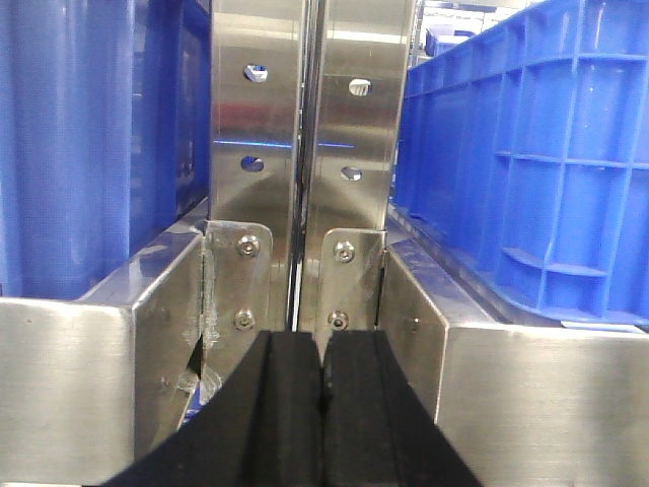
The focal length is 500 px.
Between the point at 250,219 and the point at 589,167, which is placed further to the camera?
the point at 250,219

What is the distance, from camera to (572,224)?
9.76 inches

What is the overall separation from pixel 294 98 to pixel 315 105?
18mm

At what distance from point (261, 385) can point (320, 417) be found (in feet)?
0.04

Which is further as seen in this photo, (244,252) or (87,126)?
(244,252)

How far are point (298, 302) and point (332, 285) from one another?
25 millimetres

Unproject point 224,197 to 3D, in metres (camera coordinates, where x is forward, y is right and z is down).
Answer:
(0.289, -0.049, -0.014)

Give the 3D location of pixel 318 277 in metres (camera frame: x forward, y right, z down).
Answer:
(0.322, 0.005, 0.035)

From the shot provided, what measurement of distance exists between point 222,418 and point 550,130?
0.23m

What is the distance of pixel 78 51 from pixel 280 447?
189 mm

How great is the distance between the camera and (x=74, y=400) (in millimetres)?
184

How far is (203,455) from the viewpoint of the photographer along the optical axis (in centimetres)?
7.3

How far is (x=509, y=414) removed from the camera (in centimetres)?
20.1

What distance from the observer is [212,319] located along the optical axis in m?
0.32

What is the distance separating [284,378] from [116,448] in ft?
0.42

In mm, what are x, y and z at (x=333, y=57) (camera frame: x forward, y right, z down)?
(278, 12, -91)

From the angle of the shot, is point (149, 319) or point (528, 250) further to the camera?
point (528, 250)

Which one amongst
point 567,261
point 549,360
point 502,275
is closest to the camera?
point 549,360

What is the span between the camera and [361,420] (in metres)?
0.08

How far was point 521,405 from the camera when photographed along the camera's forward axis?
0.20 meters

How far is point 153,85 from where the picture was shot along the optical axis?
290 millimetres

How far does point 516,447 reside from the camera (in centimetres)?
19.9

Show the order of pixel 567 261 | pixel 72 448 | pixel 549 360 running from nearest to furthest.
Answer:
1. pixel 72 448
2. pixel 549 360
3. pixel 567 261
